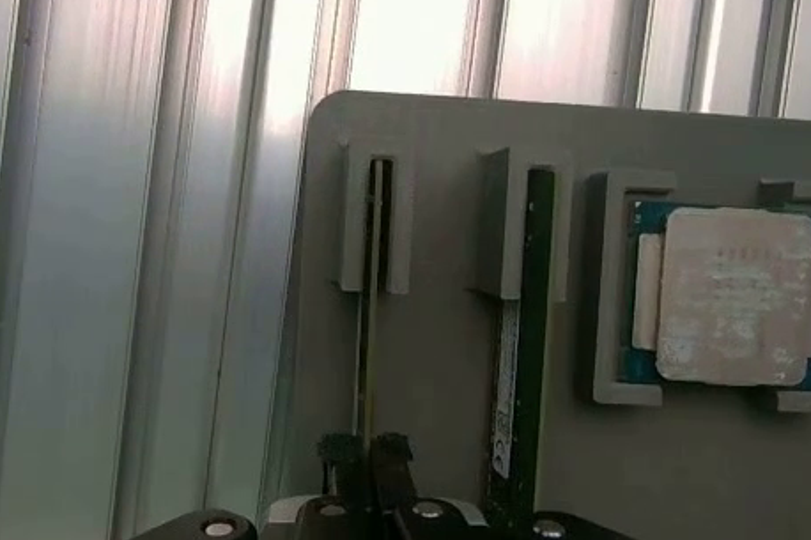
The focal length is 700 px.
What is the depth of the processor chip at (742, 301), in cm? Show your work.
Physical span ≈ 4.3 cm
Opposite edges: (736, 384), (749, 210)
Span in pixels = √((749 - 736)² + (384 - 210)²) = 174 px
Distance = focal length × physical span / span in pixels = 700 × 4.3 / 174 = 17.3 cm
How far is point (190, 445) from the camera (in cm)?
18.7
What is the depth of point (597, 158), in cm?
18.1
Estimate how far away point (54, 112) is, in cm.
18.5
